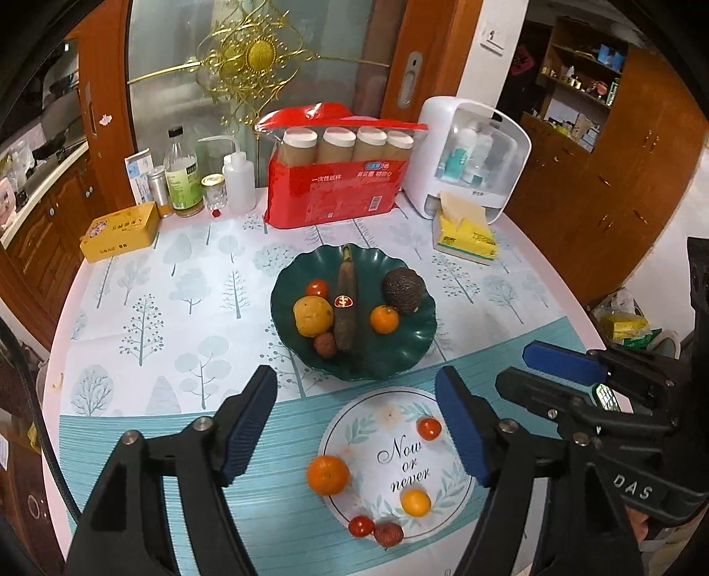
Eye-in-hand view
Q: Would you say the spot at pixel <456, 339> sits under 20 cm away from the camera? Yes or no?
A: no
Q: Depth reading at the spot at pixel <190, 201>? Give it in centimetres. Tell me briefly.
A: Looking through the camera, the spot at pixel <190, 201> is about 47.1 cm away.
Q: How much distance separates the camera from the spot at pixel <528, 171>? Give it in centimetres. Tell me briefly.
A: The distance between the lens and the spot at pixel <528, 171> is 165.7 cm.
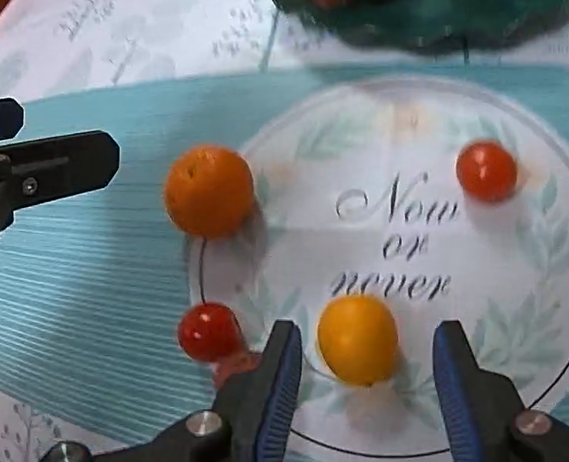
Q: Would you say the spot at pixel <511, 212> sits under 10 cm away from the camera? Yes or no?
A: no
Q: Depth reading at the spot at pixel <539, 362>? Give it in centimetres. Tell me briefly.
A: Looking through the camera, the spot at pixel <539, 362> is about 16.8 cm away.
Q: How much distance separates the camera from the spot at pixel <122, 369>? Give it in centimetres. Tell me briefly.
A: The distance between the lens and the spot at pixel <122, 369> is 22.7 cm.
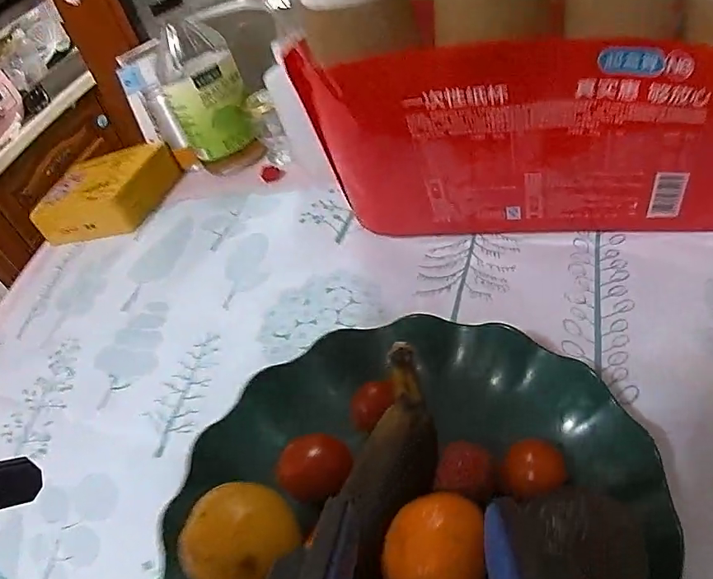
Q: Would you say the spot at pixel <430, 21> sits under 60 cm away from the camera? Yes or no?
A: yes
Q: Depth reading at the spot at pixel <352, 427>? Give it in centimetres. Tell me briefly.
A: Looking through the camera, the spot at pixel <352, 427> is about 25.4 cm away.
Q: How much distance separates the camera from the spot at pixel <244, 107>? Give it in centimetres. Tell me briefly.
A: The distance between the lens and the spot at pixel <244, 107> is 46.2 cm.
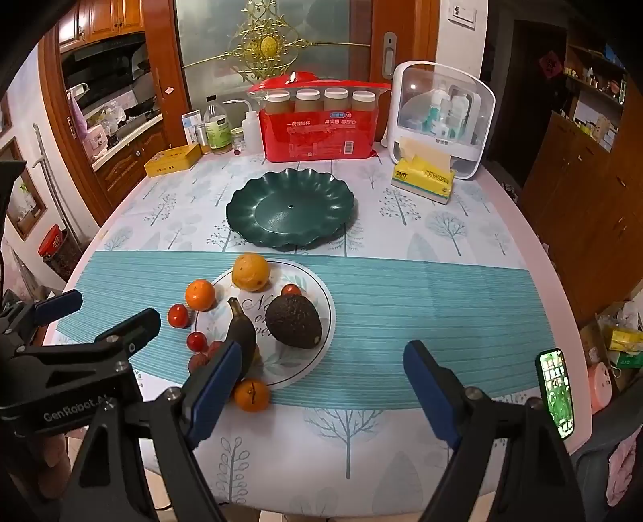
Q: Would you say the spot at pixel <450, 94> sits under 80 cm away from the camera? Yes or no?
A: yes
Q: Depth reading at the spot at pixel <439, 298>? Give it in centimetres. Tell me briefly.
A: Looking through the camera, the spot at pixel <439, 298> is about 33.9 cm away.
Q: How much distance separates the camera from the spot at pixel <397, 390>? Give it in centimetres. Tell me briefly.
A: The distance between the lens and the spot at pixel <397, 390> is 26.3 cm.
